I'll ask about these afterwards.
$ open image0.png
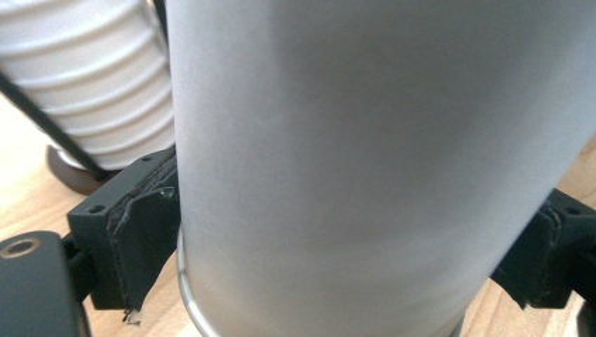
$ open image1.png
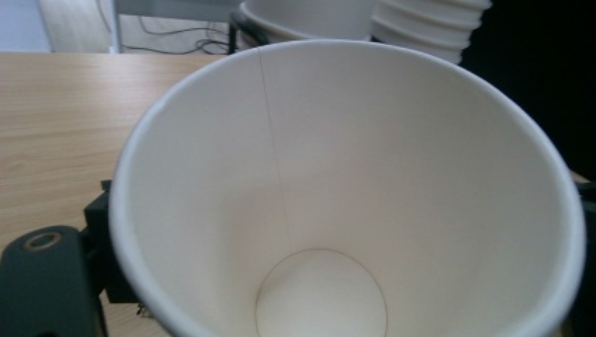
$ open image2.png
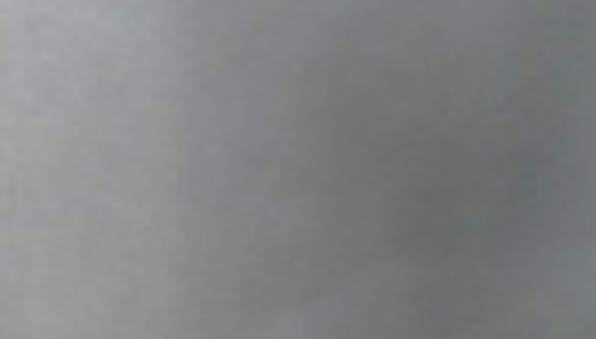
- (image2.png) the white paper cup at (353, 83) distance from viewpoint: 4.6 cm.
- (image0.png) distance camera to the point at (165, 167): 8.6 cm.
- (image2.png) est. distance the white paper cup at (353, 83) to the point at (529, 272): 1.9 cm.
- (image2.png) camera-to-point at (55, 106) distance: 4.7 cm.
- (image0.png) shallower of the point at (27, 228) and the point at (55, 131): The point at (55, 131).
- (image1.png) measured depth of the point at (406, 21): 21.7 cm.
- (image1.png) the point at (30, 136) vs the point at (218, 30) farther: The point at (218, 30).
